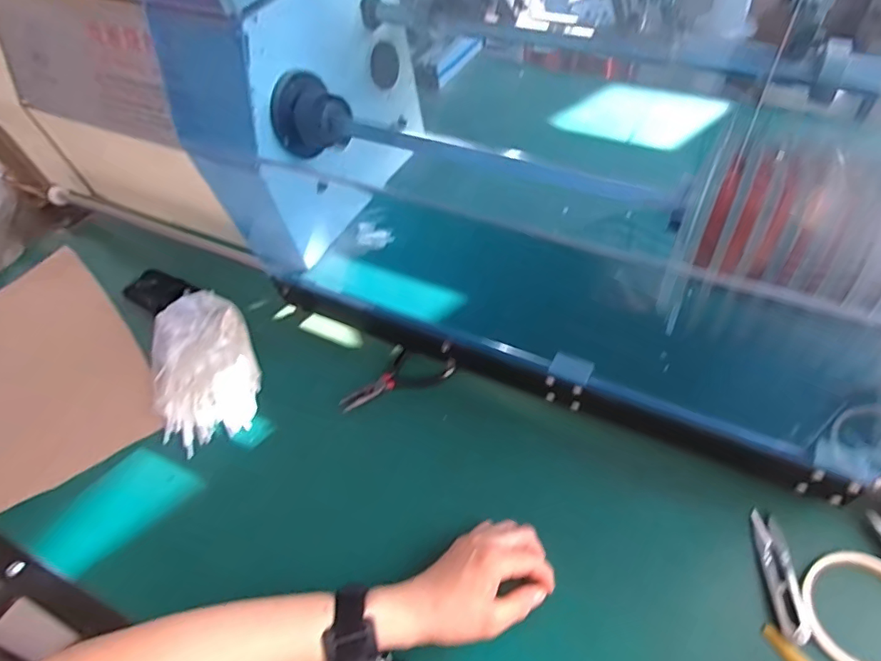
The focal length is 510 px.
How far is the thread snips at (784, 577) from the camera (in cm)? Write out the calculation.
Endpoints: (758, 508), (798, 646)
Actual span ≈ 11.7 cm
Apparent span = sqrt((798 - 758)^2 + (646 - 508)^2) = 144 px
Depth = focal length * actual span / apparent span = 510 * 11.7 / 144 = 41.4 cm
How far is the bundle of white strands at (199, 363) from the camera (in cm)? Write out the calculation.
Endpoints: (193, 291), (193, 455)
Actual span ≈ 17.8 cm
Apparent span = 455 - 291 = 164 px
Depth = focal length * actual span / apparent span = 510 * 17.8 / 164 = 55.4 cm
